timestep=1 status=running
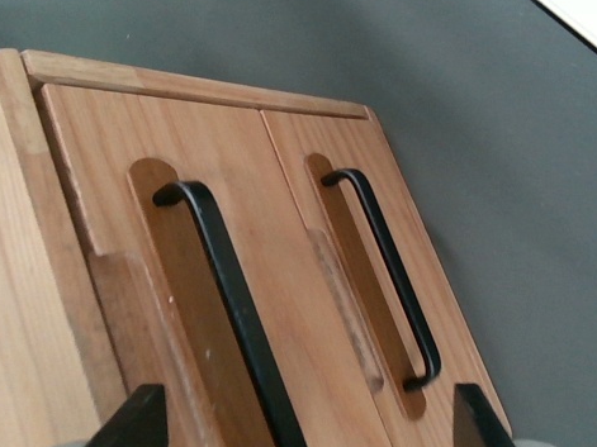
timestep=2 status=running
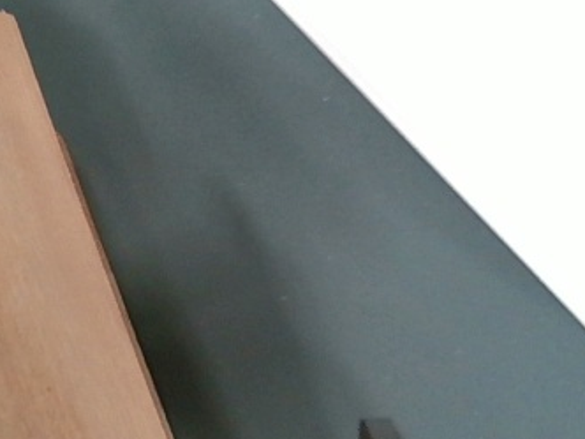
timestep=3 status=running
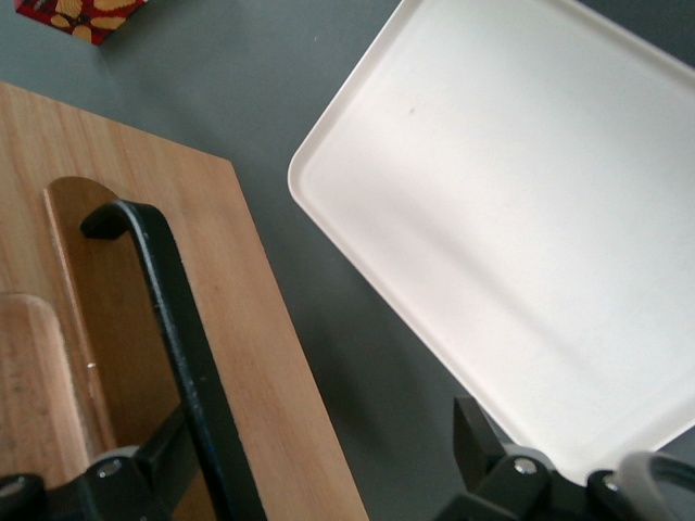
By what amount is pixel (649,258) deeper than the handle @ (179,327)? around 6.2 inches
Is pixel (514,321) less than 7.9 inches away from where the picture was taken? nope
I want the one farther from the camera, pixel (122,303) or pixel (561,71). pixel (561,71)
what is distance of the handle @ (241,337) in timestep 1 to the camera around 8.5 inches
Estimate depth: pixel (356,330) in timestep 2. around 14.6 inches
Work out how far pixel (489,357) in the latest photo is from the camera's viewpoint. around 13.3 inches
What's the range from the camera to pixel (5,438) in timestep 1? around 9.7 inches
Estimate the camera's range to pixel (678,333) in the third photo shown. around 11.0 inches
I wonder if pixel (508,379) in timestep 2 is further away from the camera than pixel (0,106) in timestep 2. yep
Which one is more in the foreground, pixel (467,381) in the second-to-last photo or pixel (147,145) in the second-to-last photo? pixel (467,381) in the second-to-last photo
